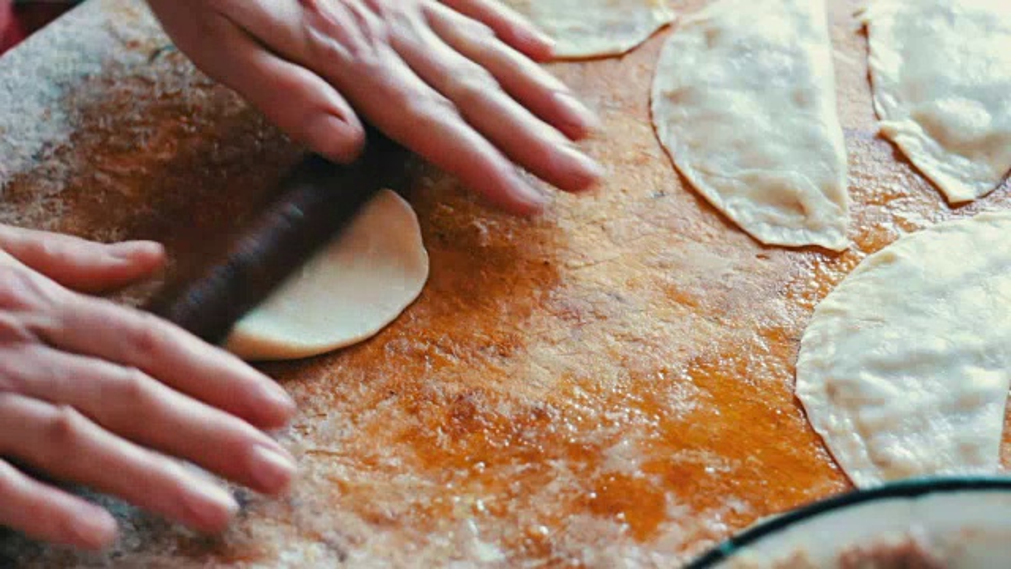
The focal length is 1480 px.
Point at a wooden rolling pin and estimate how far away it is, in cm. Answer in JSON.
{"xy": [283, 239], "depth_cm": 49.1}
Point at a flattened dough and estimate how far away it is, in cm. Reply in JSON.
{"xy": [342, 288], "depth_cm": 50.2}
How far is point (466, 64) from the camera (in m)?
0.530
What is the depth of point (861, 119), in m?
0.563
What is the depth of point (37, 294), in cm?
44.4
